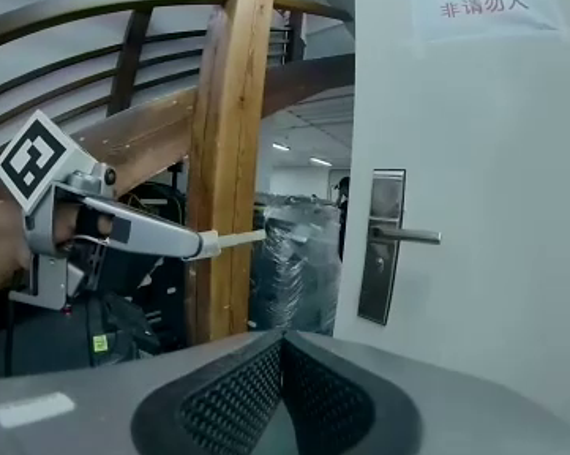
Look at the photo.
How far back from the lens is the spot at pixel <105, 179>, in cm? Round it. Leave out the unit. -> 20
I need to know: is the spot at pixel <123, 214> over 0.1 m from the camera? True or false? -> true
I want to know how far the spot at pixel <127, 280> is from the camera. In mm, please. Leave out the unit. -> 213
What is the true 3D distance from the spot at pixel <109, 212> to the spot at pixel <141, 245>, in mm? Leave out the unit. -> 37
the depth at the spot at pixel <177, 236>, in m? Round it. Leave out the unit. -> 0.19
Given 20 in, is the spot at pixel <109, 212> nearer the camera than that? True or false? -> true
